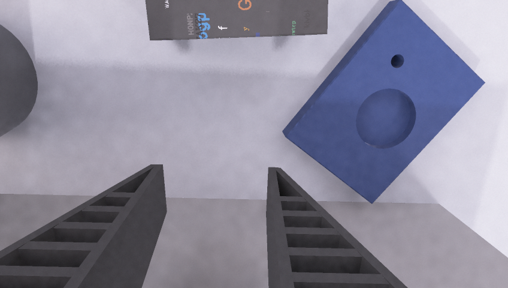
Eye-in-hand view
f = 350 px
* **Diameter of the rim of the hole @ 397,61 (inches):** 0.2
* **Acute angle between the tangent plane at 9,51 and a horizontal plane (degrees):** 84
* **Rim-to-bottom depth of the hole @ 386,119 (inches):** 0.2
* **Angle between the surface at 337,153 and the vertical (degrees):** 90
